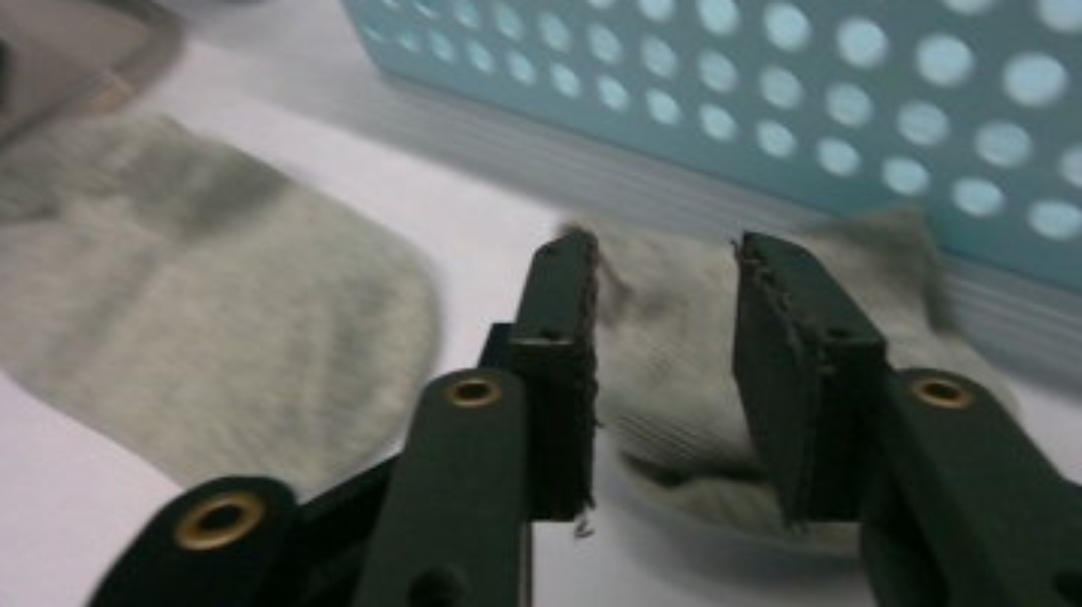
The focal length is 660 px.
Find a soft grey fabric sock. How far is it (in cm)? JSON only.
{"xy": [197, 306], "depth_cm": 17.2}
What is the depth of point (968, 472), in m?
0.057
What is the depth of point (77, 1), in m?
0.284
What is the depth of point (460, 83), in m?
0.207
